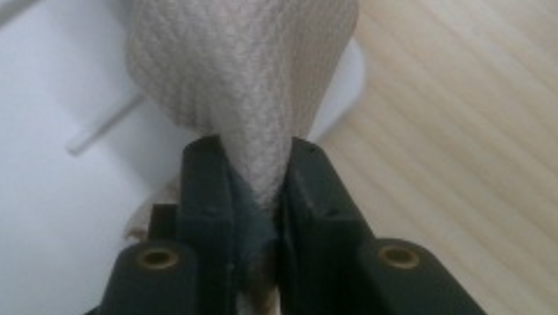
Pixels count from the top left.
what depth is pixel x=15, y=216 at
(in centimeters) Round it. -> roughly 11 cm
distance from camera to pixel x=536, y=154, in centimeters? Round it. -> roughly 16 cm
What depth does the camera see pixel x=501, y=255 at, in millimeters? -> roughly 149 mm
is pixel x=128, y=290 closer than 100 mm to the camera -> yep
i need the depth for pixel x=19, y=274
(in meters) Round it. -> roughly 0.10 m
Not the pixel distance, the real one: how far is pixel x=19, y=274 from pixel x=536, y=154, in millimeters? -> roughly 148 mm
